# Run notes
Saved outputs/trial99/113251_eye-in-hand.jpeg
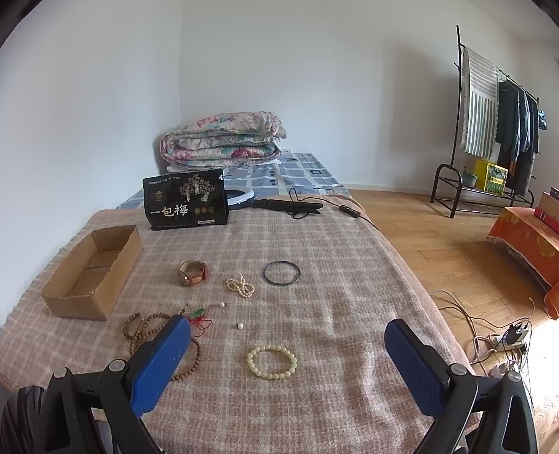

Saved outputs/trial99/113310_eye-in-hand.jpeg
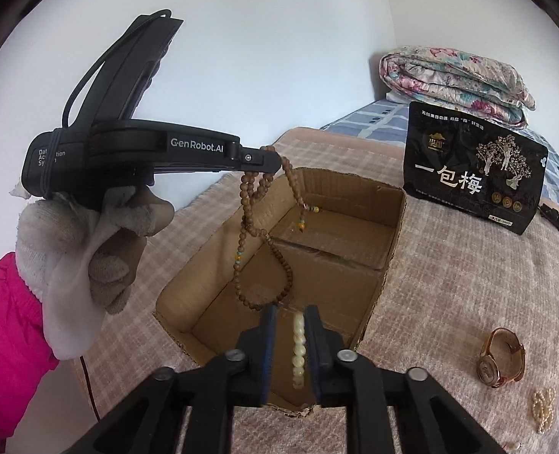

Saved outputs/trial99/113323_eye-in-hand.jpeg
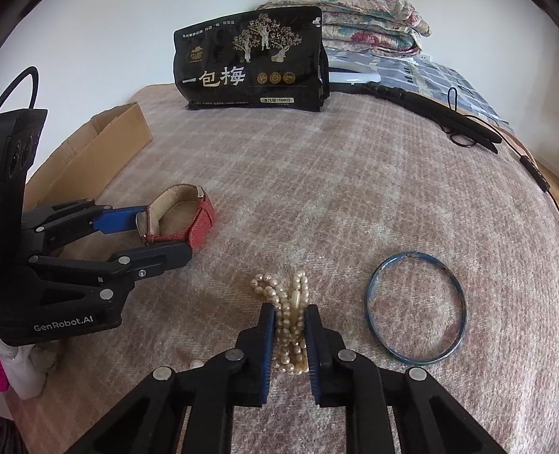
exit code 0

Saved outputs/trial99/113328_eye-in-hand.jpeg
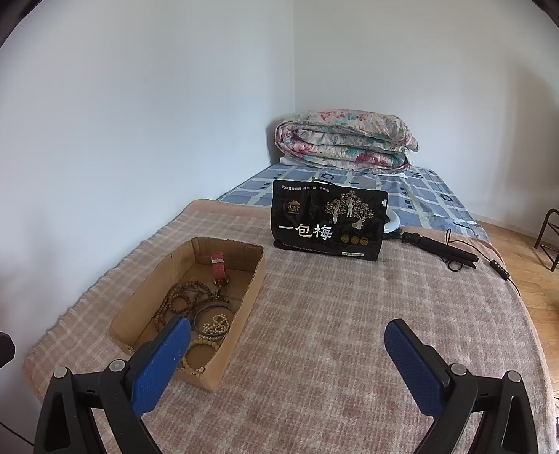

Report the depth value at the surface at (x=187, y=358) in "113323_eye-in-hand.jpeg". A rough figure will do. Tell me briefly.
Looks like 0.11 m.
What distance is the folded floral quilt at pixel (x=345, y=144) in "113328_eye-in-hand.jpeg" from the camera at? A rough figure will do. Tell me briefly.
Around 1.13 m.
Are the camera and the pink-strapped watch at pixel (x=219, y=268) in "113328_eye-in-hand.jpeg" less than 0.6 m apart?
yes
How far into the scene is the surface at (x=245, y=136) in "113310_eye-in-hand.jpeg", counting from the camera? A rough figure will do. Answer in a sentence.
Its depth is about 0.51 m.
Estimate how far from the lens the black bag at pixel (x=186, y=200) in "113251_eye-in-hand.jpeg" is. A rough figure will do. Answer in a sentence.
The depth is 0.60 m.
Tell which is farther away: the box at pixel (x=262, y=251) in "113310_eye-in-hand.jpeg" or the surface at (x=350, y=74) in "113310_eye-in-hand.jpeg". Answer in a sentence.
The surface at (x=350, y=74) in "113310_eye-in-hand.jpeg" is the farther one.
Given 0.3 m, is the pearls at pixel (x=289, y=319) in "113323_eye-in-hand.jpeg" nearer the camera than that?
yes
